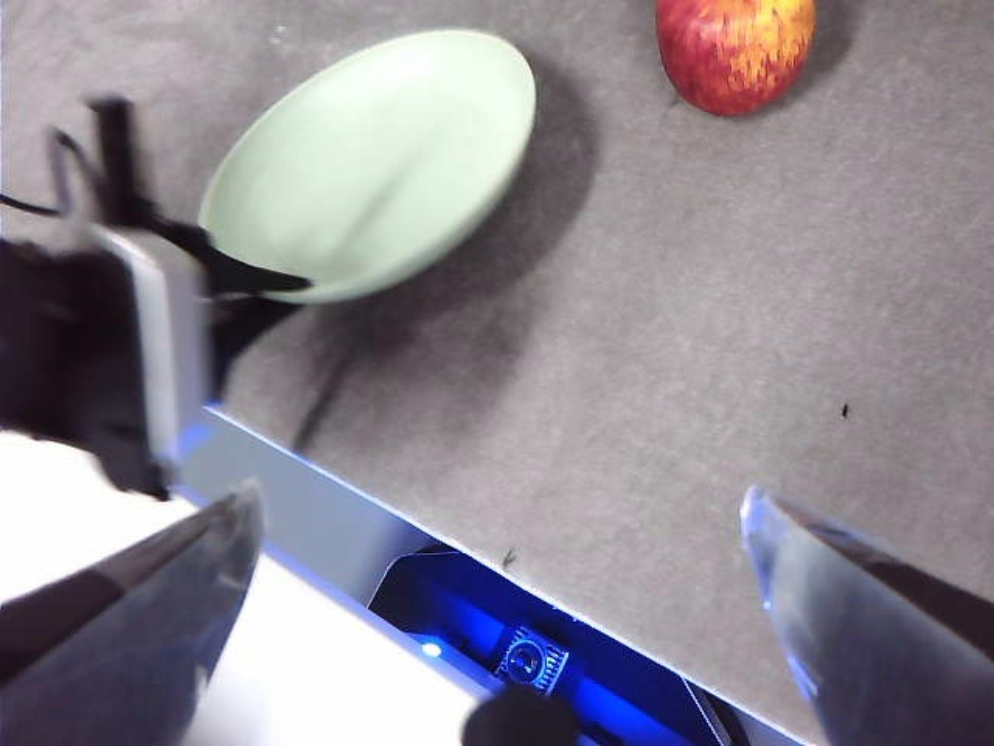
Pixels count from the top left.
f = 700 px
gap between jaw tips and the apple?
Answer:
260 mm
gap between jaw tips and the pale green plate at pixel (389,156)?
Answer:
328 mm
